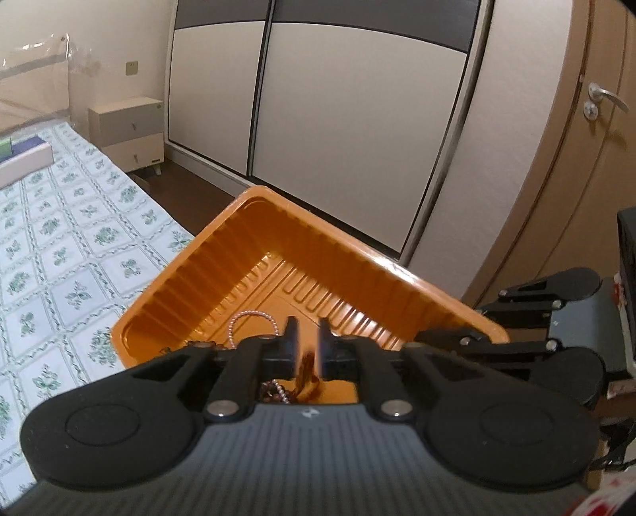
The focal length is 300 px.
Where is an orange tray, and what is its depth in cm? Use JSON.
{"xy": [270, 257], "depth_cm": 30.4}
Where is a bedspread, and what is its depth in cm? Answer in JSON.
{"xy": [84, 239], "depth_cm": 36.0}
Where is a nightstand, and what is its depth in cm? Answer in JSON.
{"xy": [127, 129], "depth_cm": 128.8}
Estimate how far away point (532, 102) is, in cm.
62.1
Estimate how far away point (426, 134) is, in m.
0.897
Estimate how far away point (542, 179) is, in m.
0.696
